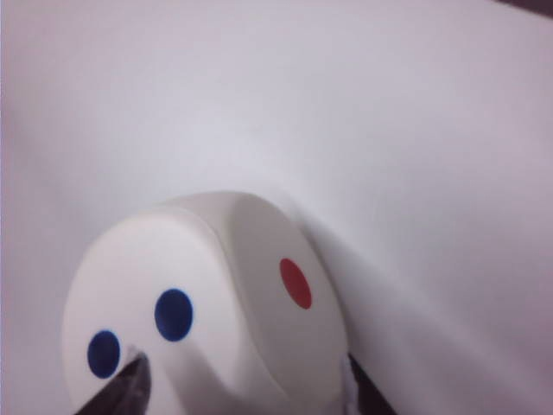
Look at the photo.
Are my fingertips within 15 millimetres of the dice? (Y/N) N
